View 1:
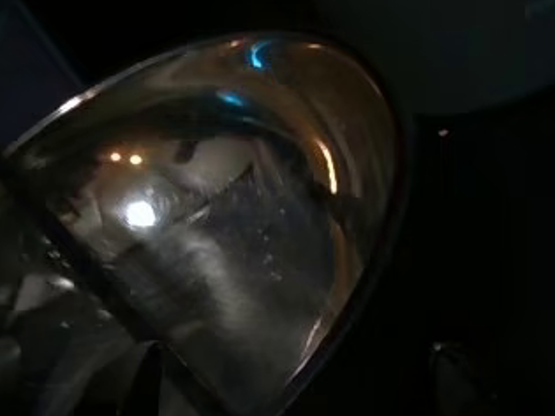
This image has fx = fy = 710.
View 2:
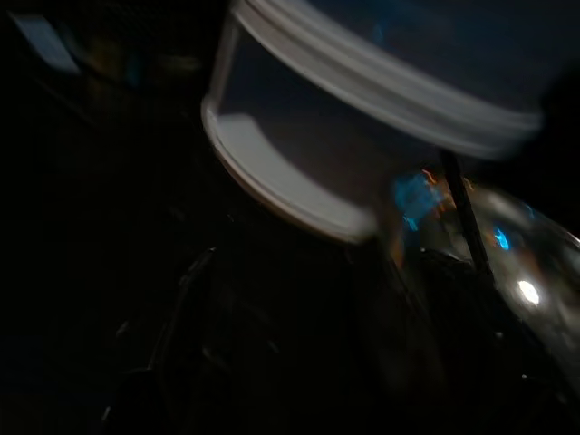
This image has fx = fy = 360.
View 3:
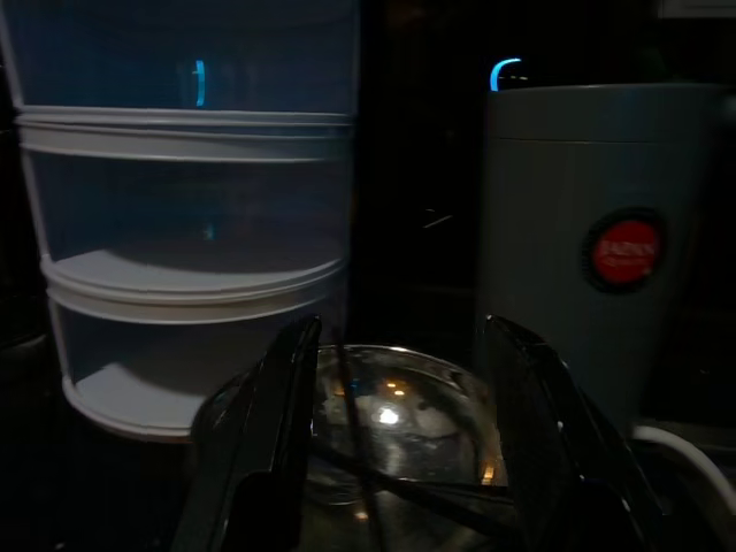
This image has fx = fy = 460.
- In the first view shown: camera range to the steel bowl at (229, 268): 20.2 cm
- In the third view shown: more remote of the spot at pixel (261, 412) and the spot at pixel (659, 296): the spot at pixel (659, 296)
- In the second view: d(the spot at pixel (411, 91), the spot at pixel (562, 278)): 14.4 cm
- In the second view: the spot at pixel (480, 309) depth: 7.9 cm
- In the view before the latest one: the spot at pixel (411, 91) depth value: 18.6 cm
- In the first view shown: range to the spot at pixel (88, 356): 19.9 cm
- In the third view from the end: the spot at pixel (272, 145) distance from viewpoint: 20.4 cm
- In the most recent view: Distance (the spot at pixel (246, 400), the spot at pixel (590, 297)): 23.4 cm
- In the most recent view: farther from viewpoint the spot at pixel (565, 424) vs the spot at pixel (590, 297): the spot at pixel (590, 297)
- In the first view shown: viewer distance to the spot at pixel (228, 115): 21.1 cm
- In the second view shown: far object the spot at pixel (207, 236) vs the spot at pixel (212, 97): the spot at pixel (212, 97)
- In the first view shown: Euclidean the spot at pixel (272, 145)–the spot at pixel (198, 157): 2.6 cm
